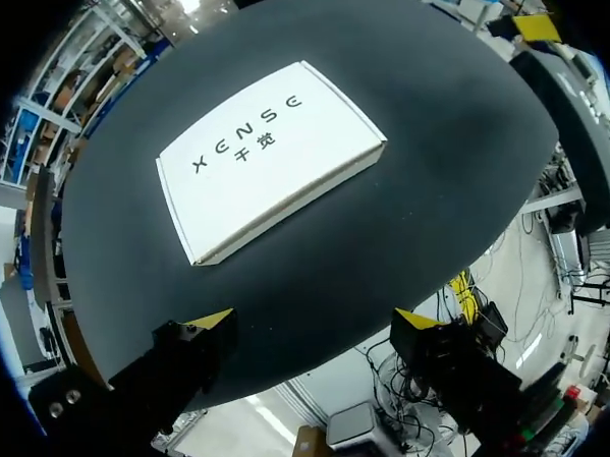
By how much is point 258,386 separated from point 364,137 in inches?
10.78

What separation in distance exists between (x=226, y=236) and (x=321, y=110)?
0.462 feet

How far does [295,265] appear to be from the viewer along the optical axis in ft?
0.658

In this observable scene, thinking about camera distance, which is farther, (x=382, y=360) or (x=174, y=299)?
(x=382, y=360)

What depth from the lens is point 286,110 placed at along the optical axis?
18.1cm

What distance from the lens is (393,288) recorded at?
18.5cm

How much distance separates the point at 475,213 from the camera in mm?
182

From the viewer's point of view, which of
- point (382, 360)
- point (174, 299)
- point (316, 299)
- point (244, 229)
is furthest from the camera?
point (382, 360)

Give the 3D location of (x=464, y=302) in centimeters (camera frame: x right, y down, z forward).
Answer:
(75.2, 34.2, 76.0)

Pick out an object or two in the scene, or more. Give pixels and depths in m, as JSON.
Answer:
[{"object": "box", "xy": [269, 156], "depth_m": 0.176}]

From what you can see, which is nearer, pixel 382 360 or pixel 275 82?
pixel 275 82

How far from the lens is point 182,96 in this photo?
26.4 centimetres

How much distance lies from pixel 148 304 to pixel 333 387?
0.897 m

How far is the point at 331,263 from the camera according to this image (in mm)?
196

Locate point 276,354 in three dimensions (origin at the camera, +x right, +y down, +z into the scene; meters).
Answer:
(-0.030, 0.128, 0.191)

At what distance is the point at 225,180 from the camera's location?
7.00 inches

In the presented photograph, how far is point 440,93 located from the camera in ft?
0.676

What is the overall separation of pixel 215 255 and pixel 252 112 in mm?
142
